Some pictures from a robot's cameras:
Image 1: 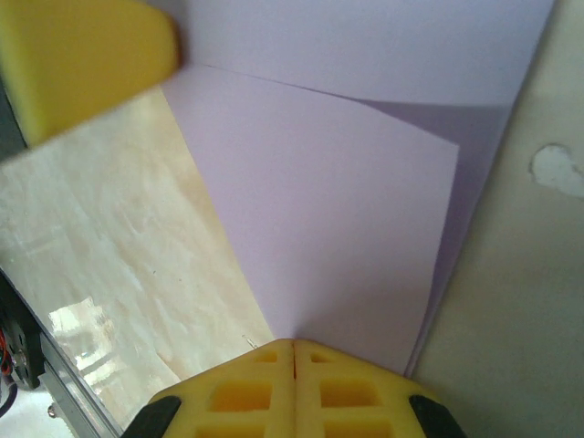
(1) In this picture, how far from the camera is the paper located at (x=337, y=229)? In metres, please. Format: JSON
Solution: {"value_m": 0.077}
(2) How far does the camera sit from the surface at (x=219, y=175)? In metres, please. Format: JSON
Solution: {"value_m": 0.097}
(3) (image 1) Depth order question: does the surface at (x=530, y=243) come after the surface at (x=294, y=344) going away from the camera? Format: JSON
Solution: {"value": false}
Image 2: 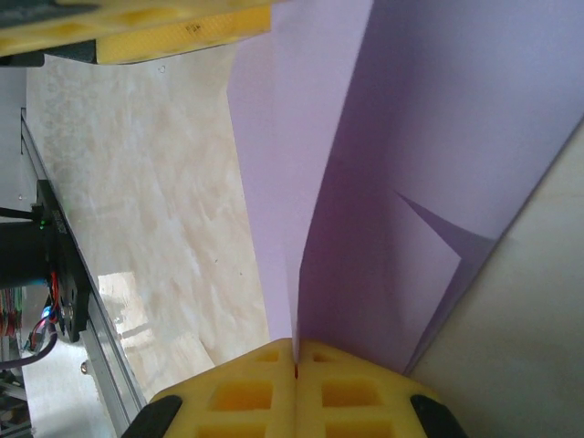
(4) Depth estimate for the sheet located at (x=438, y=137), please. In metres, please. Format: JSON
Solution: {"value_m": 0.070}
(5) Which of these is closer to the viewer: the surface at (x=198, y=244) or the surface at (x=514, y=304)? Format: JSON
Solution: {"value": "surface at (x=514, y=304)"}
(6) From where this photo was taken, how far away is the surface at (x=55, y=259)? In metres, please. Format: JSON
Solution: {"value_m": 0.329}
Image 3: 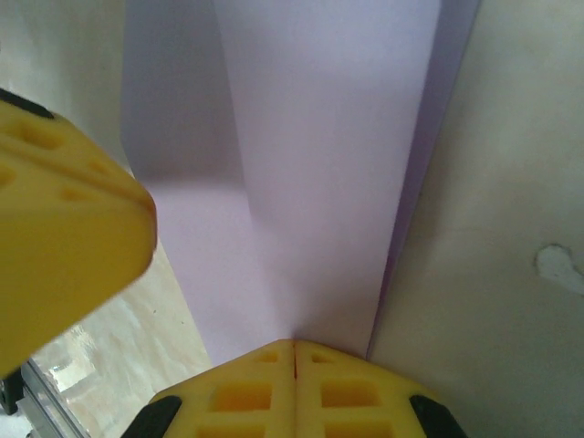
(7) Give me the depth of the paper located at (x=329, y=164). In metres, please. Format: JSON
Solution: {"value_m": 0.076}
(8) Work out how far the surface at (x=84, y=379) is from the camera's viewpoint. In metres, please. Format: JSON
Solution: {"value_m": 0.192}
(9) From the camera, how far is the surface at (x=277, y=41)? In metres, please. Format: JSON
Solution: {"value_m": 0.076}
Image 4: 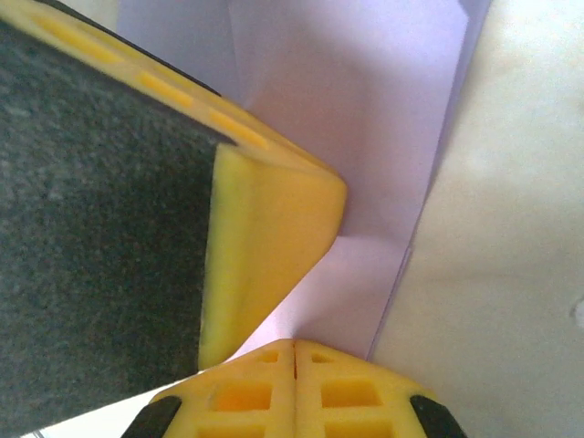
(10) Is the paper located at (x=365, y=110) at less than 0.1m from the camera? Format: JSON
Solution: {"value": true}
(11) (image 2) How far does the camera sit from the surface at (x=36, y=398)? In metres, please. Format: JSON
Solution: {"value_m": 0.587}
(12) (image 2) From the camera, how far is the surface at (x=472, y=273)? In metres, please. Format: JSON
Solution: {"value_m": 0.068}
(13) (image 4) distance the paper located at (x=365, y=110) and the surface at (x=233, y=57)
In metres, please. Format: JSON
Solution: {"value_m": 0.036}
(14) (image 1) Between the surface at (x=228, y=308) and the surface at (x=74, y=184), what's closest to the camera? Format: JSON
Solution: {"value": "surface at (x=228, y=308)"}
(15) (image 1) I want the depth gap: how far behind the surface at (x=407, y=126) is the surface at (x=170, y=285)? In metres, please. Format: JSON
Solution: {"value_m": 0.065}
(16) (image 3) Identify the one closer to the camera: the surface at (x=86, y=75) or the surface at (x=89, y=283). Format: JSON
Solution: {"value": "surface at (x=89, y=283)"}
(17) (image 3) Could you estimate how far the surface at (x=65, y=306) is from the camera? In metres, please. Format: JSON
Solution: {"value_m": 0.062}
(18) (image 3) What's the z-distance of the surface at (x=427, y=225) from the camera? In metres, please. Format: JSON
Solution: {"value_m": 0.067}
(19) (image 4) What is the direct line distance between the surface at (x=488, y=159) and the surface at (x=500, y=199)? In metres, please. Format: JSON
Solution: {"value_m": 0.007}
